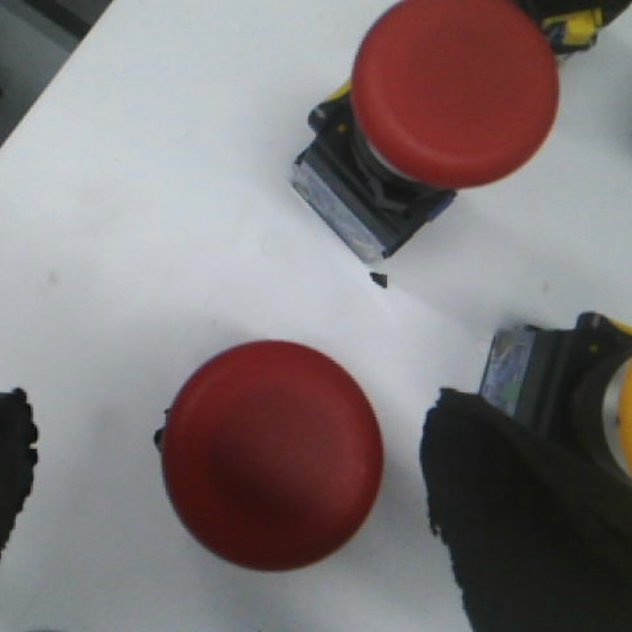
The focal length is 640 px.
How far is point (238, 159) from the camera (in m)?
0.19
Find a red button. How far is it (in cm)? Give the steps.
Pixel: (273, 447)
Edge pixels: (271, 341), (271, 569)
Span in pixels = 569 - 341 = 228 px
Actual span: about 3.8 cm
Distance = focal length * actual span / span in pixels = 640 * 3.8 / 228 = 10.7 cm
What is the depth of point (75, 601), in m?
0.18
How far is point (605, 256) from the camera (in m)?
0.20
